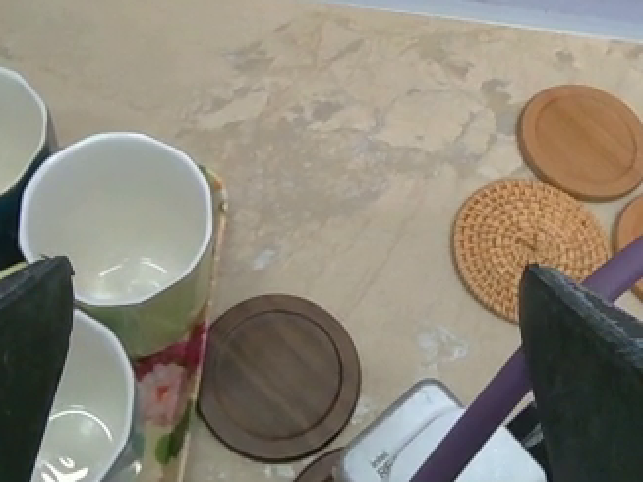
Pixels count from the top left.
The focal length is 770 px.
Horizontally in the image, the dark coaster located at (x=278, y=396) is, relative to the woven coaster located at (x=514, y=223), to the left.
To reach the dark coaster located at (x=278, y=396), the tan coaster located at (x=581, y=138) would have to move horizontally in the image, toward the left.
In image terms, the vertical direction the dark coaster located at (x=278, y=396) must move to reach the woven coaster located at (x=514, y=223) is up.
